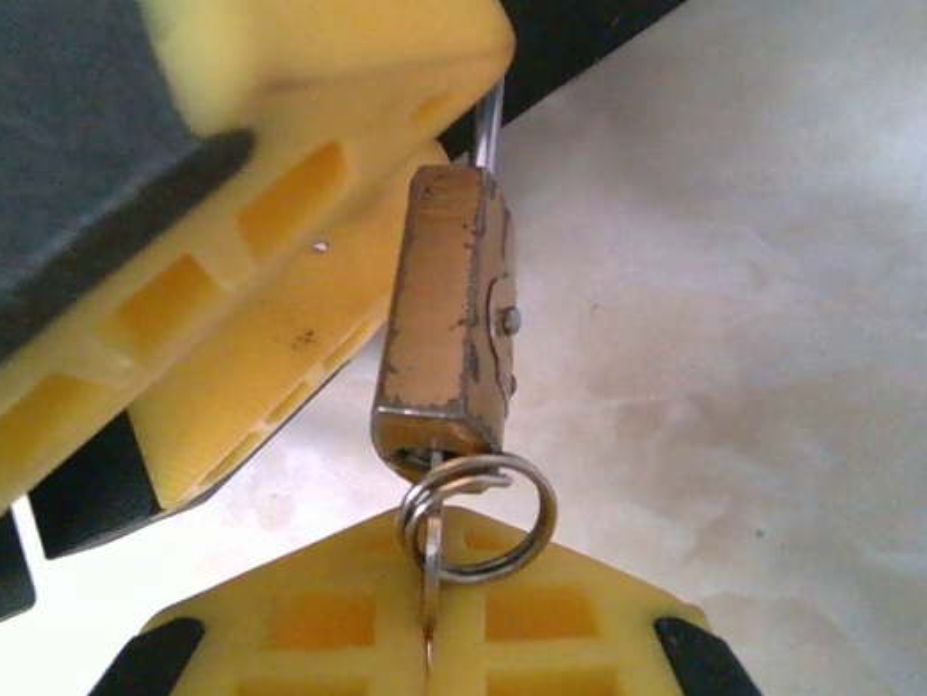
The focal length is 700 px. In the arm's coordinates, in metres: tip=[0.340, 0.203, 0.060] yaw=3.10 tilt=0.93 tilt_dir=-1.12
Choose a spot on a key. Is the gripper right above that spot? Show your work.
Key: at (432, 593)
Going straight down, the gripper lands at: (559, 536)
Error right in the picture ~ 0.016 m (measured parallel to the ground, though from here the point appears left of the landing spot)
Error up in the picture ~ -0.003 m
Picture right, in the arm's axes = (cos(yaw), sin(yaw)) = (cos(3.10), sin(3.10)) = (-0.999, 0.042)
Picture up, in the arm's axes = (-sin(yaw), cos(yaw)) = (-0.042, -0.999)
Move = error right * picture right + error up * picture up = 0.016 * (-0.999, 0.042) + (-0.003) * (-0.042, -0.999) = (-0.016, 0.004) m
New position = tip + move = (0.340, 0.203) + (-0.016, 0.004) = (0.324, 0.207) m
Length of the move = sqrt((-0.016)**2 + 0.004**2) = 0.016 m
Lined up (within 0.02 m)? 0.016 < 0.02, so yes
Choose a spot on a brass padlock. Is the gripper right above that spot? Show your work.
Brass padlock: at (448, 311)
Going straight down, the gripper lands at: (559, 536)
Error right in the picture ~ 0.021 m (measured parallel to the ground, though from here the point appears left of the landing spot)
Error up in the picture ~ 0.022 m
Picture right, in the arm's axes = (cos(yaw), sin(yaw)) = (cos(3.10), sin(3.10)) = (-0.999, 0.042)
Picture up, in the arm's axes = (-sin(yaw), cos(yaw)) = (-0.042, -0.999)
Move = error right * picture right + error up * picture up = 0.021 * (-0.999, 0.042) + 0.022 * (-0.042, -0.999) = (-0.022, -0.021) m
New position = tip + move = (0.340, 0.203) + (-0.022, -0.021) = (0.318, 0.182) m
Length of the move = sqrt((-0.022)**2 + (-0.021)**2) = 0.030 m
Lined up (within 0.02 m)? 0.030 >= 0.02, so no
